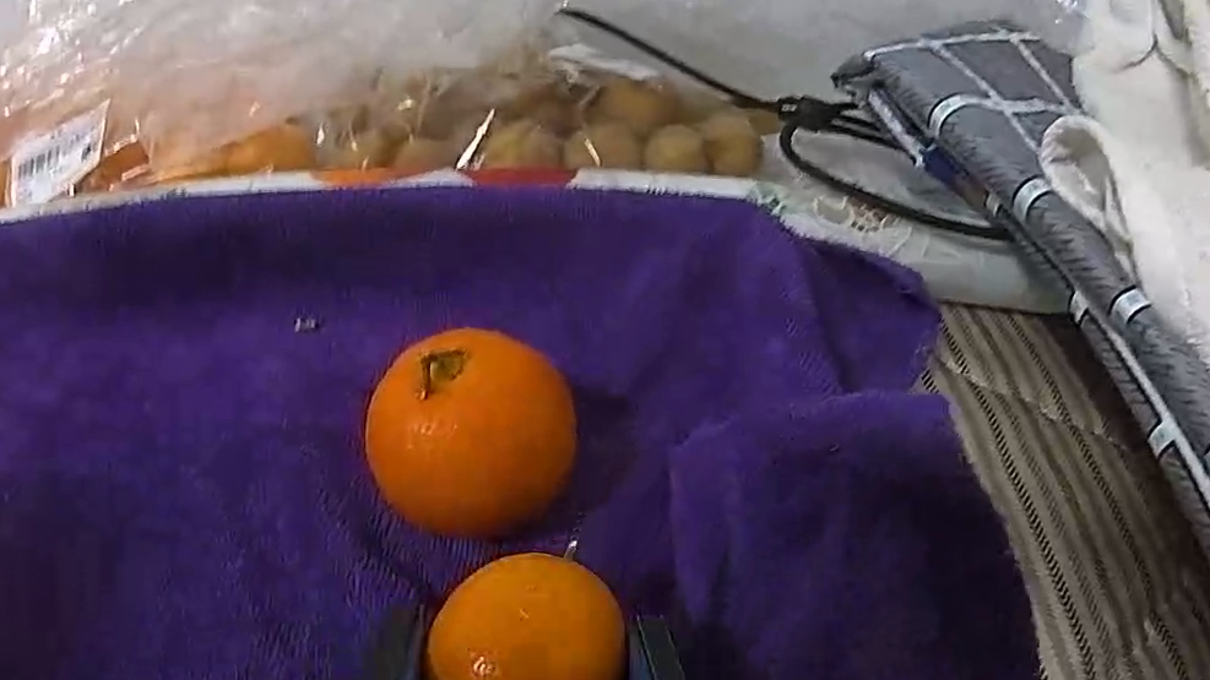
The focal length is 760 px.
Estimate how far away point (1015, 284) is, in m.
0.198
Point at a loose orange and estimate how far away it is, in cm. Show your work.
Pixel: (471, 430)
Opposite edges: (363, 433), (578, 433)
Apparent size = 578 − 363 = 215 px
Real size ≈ 4.1 cm
Depth = focal length × real size ÷ apparent size = 760 × 4.1 ÷ 215 = 14.5 cm
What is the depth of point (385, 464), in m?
0.142
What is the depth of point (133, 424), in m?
0.178
